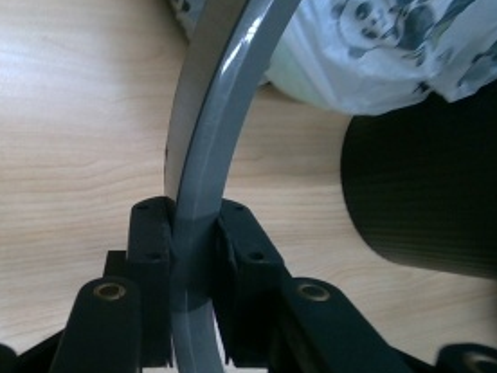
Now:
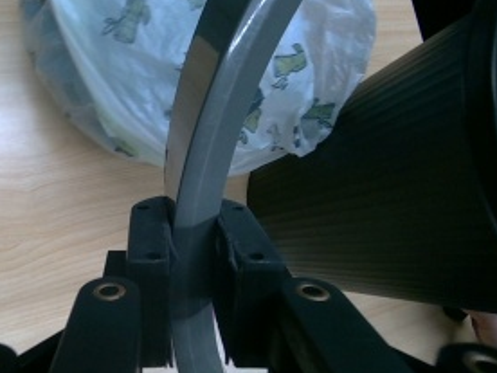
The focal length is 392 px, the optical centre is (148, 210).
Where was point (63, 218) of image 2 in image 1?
[148, 141]
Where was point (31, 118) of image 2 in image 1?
[125, 14]
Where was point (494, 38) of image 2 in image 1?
out of view
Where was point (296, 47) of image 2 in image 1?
out of view
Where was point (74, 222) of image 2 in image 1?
[159, 147]
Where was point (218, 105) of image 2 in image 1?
moved
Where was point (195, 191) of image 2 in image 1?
moved
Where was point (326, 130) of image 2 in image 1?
out of view
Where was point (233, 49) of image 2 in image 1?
moved
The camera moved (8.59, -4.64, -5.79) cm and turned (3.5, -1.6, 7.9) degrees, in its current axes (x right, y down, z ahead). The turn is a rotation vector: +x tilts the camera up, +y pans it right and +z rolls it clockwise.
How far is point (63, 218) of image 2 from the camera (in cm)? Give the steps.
Same point in image 1: (148, 141)
Lens distortion: small
With the camera's turn undone = (148, 141) rotated by (-3.5, 1.6, -7.9) degrees = (151, 165)
Shift in x = 151 − 63 = 88 px
Pixels from centre = 151 − 148 = 3 px
Depth = (focal length × move right − pixels from centre × move ahead) ÷ shift = (392 × 8.59 − 3 × (-5.79)) ÷ 88 = (3367.28 − (-17.37)) ÷ 88 = 3384.65 ÷ 88 = 38.5 cm
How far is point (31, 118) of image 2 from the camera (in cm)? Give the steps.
Same point in image 1: (125, 14)
Lens distortion: small
With the camera's turn undone = (125, 14) rotated by (-3.5, 1.6, -7.9) degrees = (112, 47)
Shift in x = 112 − 31 = 81 px
Pixels from centre = 112 − 148 = -36 px
Depth = (focal length × move right − pixels from centre × move ahead) ÷ shift = (392 × 8.59 − (-36) × (-5.79)) ÷ 81 = (3367.28 − 208.44) ÷ 81 = 3158.84 ÷ 81 = 39.0 cm
